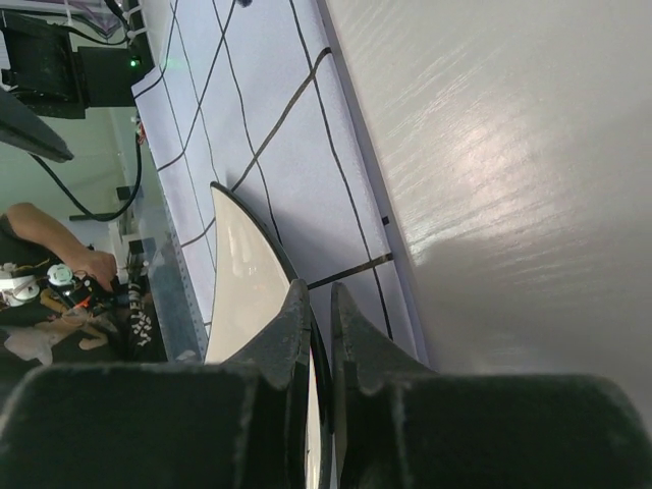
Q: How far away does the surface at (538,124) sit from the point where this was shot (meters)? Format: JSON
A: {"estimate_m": 0.09}
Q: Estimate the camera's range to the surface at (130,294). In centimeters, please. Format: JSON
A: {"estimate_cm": 118}
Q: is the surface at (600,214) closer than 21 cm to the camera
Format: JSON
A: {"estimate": true}
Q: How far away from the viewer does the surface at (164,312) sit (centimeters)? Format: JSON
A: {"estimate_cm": 74}
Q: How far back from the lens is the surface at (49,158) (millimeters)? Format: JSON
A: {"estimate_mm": 154}
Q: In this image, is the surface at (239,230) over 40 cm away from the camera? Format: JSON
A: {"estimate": false}
